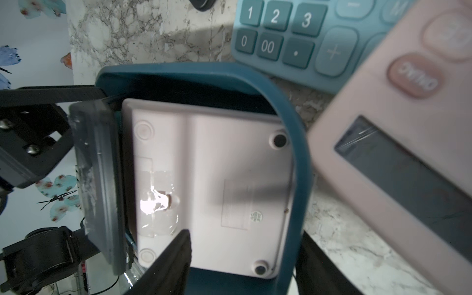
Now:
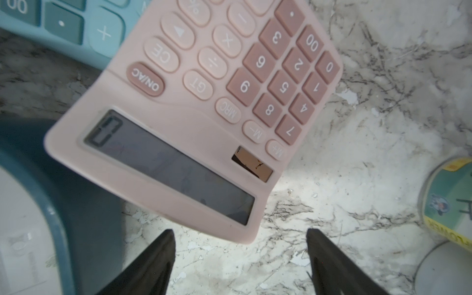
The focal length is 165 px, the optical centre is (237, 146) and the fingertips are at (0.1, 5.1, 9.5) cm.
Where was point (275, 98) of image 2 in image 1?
out of view
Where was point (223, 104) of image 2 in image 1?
out of view
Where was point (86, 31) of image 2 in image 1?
[314, 55]
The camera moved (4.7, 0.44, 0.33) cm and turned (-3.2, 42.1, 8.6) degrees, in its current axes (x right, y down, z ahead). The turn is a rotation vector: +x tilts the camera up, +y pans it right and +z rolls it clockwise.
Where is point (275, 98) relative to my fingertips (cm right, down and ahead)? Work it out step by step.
Match in image 1: out of view, so can't triangulate
Estimated depth: about 9.5 cm
Right of the camera: about 2.2 cm
Down from the camera: about -2.6 cm
Offset = (right, down, depth) - fingertips = (2.2, -2.6, 9.5) - (0.1, 5.1, 9.5) = (2.1, -7.7, 0.0) cm
Is that point where the fingertips would close? no
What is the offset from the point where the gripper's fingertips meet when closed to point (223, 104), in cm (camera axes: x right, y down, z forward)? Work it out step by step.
Match in image 1: out of view, so can't triangulate
Estimated depth: about 8.8 cm
Right of the camera = (x - centre x) * depth / focal length = (223 - 237) * 8.8 / 165 = -0.7 cm
Down from the camera = (y - centre y) * depth / focal length = (104 - 146) * 8.8 / 165 = -2.2 cm
Offset = (right, down, depth) - fingertips = (-0.7, -2.2, 8.8) - (0.1, 5.1, 9.5) = (-0.8, -7.3, -0.7) cm
Is that point where the fingertips would close? no
